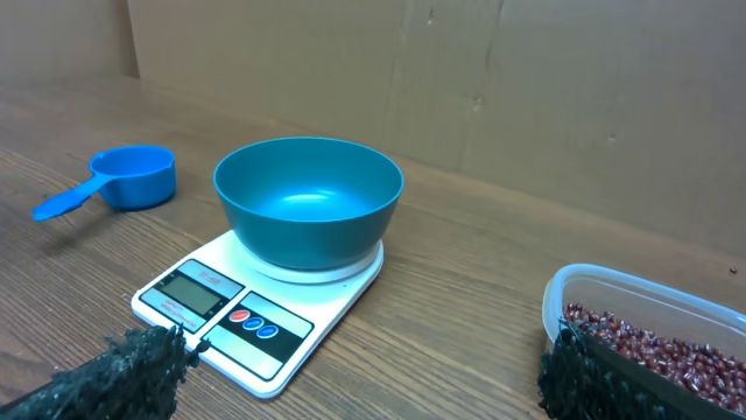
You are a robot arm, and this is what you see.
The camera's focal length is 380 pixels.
Prompt: Which way should the gripper drift, right or left, to bump into the display at pixel (184,291)?
[A] left [B] right
Response: A

Prompt: Would the small blue scoop at pixel (141,181) sit on the right once the photo is rotated through 180 degrees?
[A] yes [B] no
Response: A

Prompt: Which way should I slide the picture under the crop box to centre the small blue scoop at pixel (141,181), left or right?
[A] left [B] right
Response: B

Prompt: During a left-to-right gripper sweep in the camera's view, is the display at pixel (184,291) reached after or before the gripper's present spot?
[A] before [B] after
Response: A

